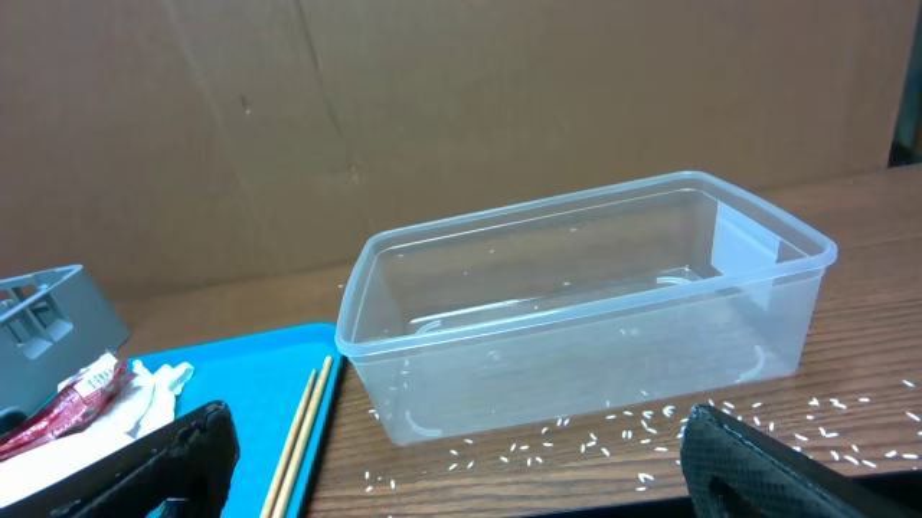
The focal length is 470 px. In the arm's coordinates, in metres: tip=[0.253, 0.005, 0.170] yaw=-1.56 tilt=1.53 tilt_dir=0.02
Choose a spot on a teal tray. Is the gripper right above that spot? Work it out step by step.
Teal tray: at (254, 367)
Spot straight below the gripper: below the picture
Offset right in the picture: about -0.245 m
Offset up in the picture: about 0.293 m
Picture right, in the arm's axes = (cos(yaw), sin(yaw)) = (cos(-1.56), sin(-1.56)) = (0.011, -1.000)
Picture up, in the arm's axes = (-sin(yaw), cos(yaw)) = (1.000, 0.011)
Move = offset right * picture right + offset up * picture up = -0.245 * (0.011, -1.000) + 0.293 * (1.000, 0.011) = (0.290, 0.248) m
Target = tip + move = (0.253, 0.005) + (0.290, 0.248) = (0.543, 0.253) m
Distance to move = sqrt(0.290^2 + 0.248^2) = 0.382 m
Lined up (within 0.02 m)? 0.382 >= 0.02, so no
